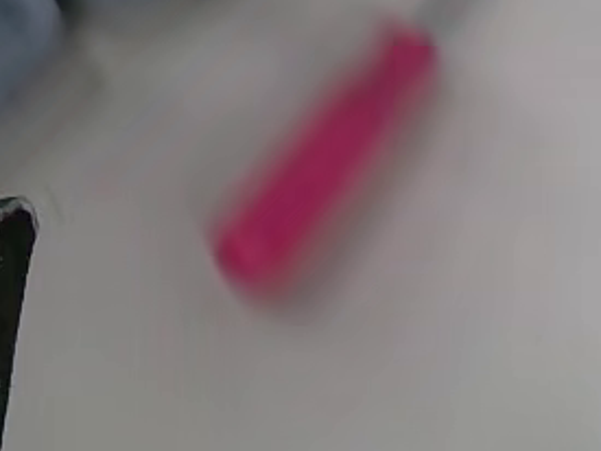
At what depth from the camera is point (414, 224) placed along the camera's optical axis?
21.6cm

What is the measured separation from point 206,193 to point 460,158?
66 mm

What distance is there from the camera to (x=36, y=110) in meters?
0.23

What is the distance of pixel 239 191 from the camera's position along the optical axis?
221mm

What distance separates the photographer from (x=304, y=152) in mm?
214

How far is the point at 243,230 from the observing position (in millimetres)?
203

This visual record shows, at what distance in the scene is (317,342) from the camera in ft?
0.67

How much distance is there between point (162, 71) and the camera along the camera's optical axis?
23.3cm

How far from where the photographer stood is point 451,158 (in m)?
0.22

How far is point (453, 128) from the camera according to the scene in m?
0.23

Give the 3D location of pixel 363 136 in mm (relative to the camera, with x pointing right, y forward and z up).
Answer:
(16, 222, 23)

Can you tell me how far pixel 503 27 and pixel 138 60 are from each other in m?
0.10

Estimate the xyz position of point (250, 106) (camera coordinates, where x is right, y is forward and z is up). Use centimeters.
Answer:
(-1.4, 23.0, 3.2)

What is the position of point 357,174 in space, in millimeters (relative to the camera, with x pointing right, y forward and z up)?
(14, 222, 13)

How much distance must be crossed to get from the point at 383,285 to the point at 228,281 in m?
0.04

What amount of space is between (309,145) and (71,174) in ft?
0.20
